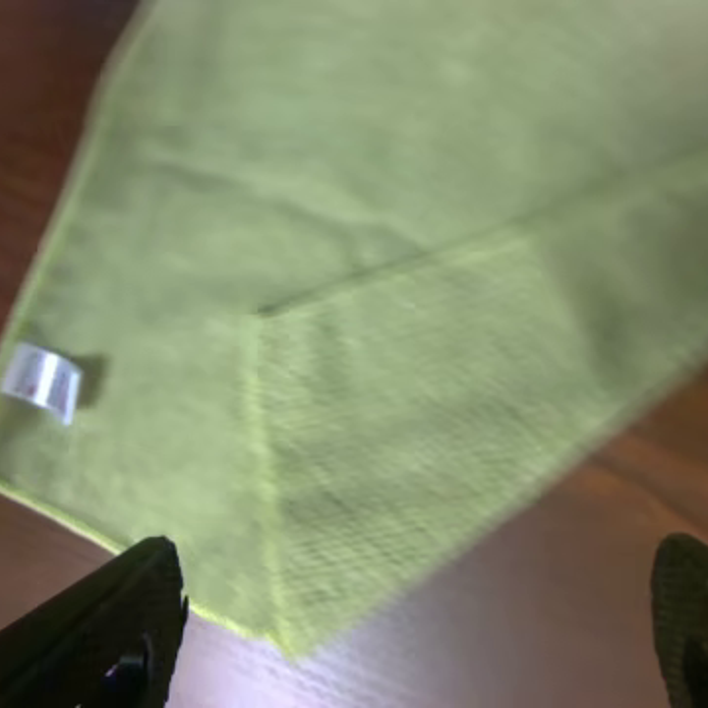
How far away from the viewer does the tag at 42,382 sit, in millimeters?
Approx. 260 mm.
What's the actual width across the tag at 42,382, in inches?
Approx. 0.9 in.
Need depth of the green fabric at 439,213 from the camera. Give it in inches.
Approx. 9.0 in.
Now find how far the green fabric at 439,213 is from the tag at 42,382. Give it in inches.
Approx. 6.9 in.
